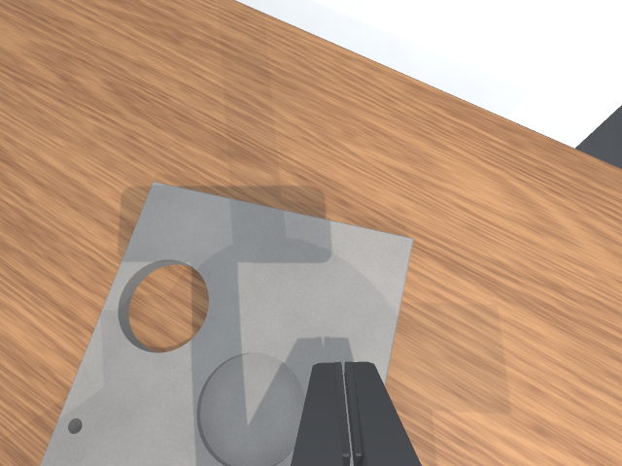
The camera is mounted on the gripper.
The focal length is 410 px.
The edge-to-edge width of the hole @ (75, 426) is 5 mm.
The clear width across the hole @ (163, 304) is 38 mm.
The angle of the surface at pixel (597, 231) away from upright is 90°.
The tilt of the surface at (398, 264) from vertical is 90°.
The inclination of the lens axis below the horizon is 72°.
